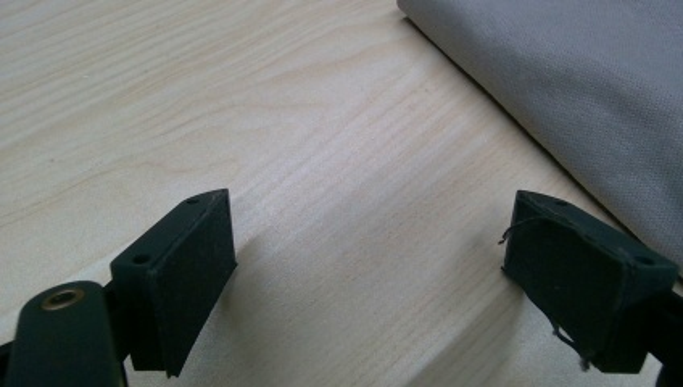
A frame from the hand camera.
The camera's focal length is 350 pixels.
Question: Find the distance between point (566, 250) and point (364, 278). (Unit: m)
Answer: 0.052 metres

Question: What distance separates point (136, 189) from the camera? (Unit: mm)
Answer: 115 millimetres

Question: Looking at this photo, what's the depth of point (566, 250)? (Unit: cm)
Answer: 6.7 centimetres

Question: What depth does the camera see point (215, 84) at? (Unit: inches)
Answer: 5.4 inches

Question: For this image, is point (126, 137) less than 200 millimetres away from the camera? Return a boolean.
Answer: true

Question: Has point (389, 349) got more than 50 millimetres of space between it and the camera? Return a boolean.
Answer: true

